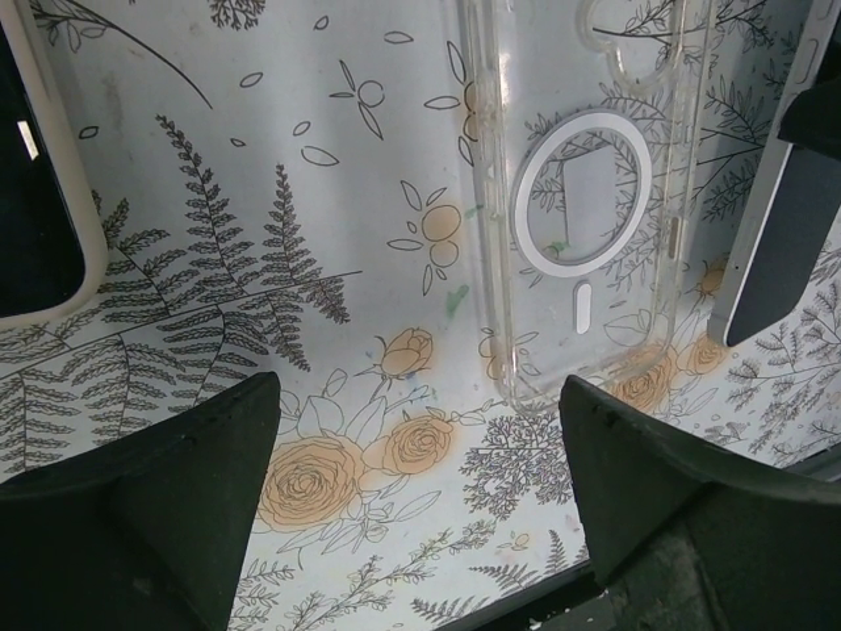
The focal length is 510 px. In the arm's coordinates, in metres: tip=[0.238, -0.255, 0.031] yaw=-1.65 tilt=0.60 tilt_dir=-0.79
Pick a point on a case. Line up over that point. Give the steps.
Case: at (591, 88)
Going straight down, the gripper lands at: (390, 354)
Gap right in the image: about 0.066 m
Gap up in the image: about 0.080 m
Image right, in the arm's axes = (cos(yaw), sin(yaw)) = (cos(-1.65), sin(-1.65)) = (-0.079, -0.997)
Image up, in the arm's axes = (-sin(yaw), cos(yaw)) = (0.997, -0.079)
Move = gap right * image right + gap up * image up = 0.066 * (-0.079, -0.997) + 0.080 * (0.997, -0.079) = (0.075, -0.072) m
Goal = tip + move = (0.238, -0.255) + (0.075, -0.072) = (0.313, -0.327) m
Length of the move = sqrt(0.075^2 + (-0.072)^2) = 0.104 m
Already lined up (within 0.02 m)? 0.104 >= 0.02, so no
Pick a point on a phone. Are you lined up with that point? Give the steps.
Phone: at (793, 207)
Going straight down, the gripper lands at: (390, 354)
Gap right in the image: about 0.136 m
Gap up in the image: about 0.045 m
Image right, in the arm's axes = (cos(yaw), sin(yaw)) = (cos(-1.65), sin(-1.65)) = (-0.079, -0.997)
Image up, in the arm's axes = (-sin(yaw), cos(yaw)) = (0.997, -0.079)
Move = gap right * image right + gap up * image up = 0.136 * (-0.079, -0.997) + 0.045 * (0.997, -0.079) = (0.034, -0.139) m
Goal = tip + move = (0.238, -0.255) + (0.034, -0.139) = (0.272, -0.394) m
Length of the move = sqrt(0.034^2 + (-0.139)^2) = 0.143 m
Lined up (within 0.02 m)? 0.143 >= 0.02, so no
